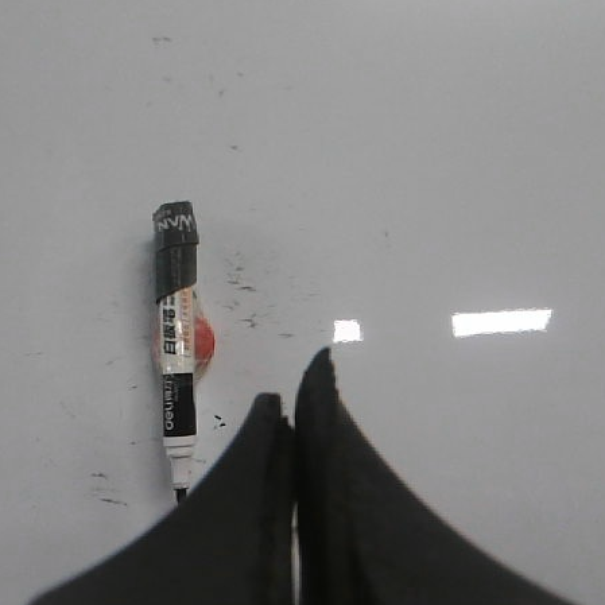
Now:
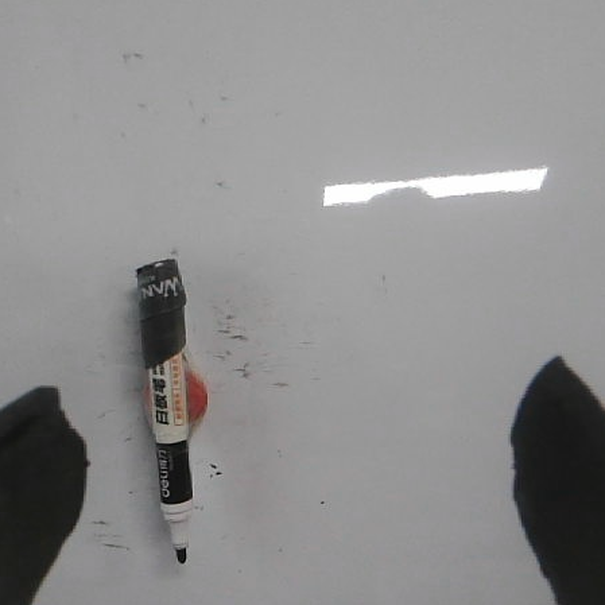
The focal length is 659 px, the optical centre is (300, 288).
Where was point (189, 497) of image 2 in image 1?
[192, 433]
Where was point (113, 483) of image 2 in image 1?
[116, 431]
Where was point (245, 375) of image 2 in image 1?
[253, 325]
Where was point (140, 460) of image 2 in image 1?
[145, 408]
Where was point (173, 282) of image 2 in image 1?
[187, 218]
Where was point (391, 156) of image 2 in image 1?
[391, 127]
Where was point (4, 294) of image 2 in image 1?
[27, 242]
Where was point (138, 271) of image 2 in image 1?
[154, 214]
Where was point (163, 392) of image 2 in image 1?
[172, 322]
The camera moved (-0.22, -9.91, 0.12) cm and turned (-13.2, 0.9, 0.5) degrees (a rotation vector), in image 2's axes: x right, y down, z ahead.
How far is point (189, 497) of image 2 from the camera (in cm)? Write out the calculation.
Same point in image 1: (192, 433)
Lens distortion: small
With the camera's turn undone = (192, 433) rotated by (13.2, -0.9, -0.5) degrees = (185, 280)
Parallax in y = 280 - 497 = -217 px
Pixels from centre = 280 - 288 = -8 px
Depth = (focal length * move down - pixels from centre * move ahead) / parallax = (659 * (-9.91) - (-8) * 0.12) / (-217) = (-6530.69 - (-0.96)) / (-217) = -6529.73 / (-217) = 30.1 cm
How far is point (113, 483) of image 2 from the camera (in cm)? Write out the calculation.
Same point in image 1: (116, 431)
Lens distortion: small
With the camera's turn undone = (116, 431) rotated by (13.2, -0.9, -0.5) degrees = (110, 279)
Parallax in y = 279 - 483 = -204 px
Pixels from centre = 279 - 288 = -9 px
Depth = (focal length * move down - pixels from centre * move ahead) / parallax = (659 * (-9.91) - (-9) * 0.12) / (-204) = (-6530.69 - (-1.08)) / (-204) = -6529.61 / (-204) = 32.0 cm
